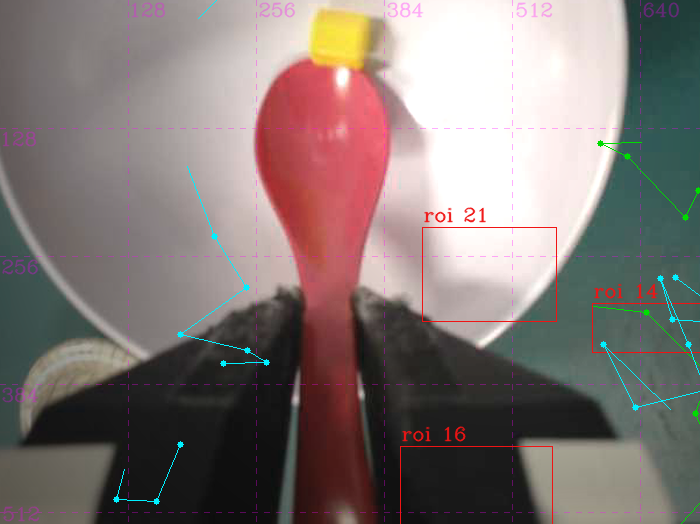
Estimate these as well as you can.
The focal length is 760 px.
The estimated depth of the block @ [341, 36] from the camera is twenty centimetres.
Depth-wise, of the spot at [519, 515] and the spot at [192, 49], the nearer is the spot at [519, 515].
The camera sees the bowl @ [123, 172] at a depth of twenty-one centimetres.
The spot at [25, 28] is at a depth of nineteen centimetres.
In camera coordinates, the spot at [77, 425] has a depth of eight centimetres.
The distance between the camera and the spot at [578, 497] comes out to seven centimetres.
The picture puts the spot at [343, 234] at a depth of seventeen centimetres.
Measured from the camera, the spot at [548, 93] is eighteen centimetres away.
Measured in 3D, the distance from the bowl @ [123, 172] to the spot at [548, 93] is twelve centimetres.
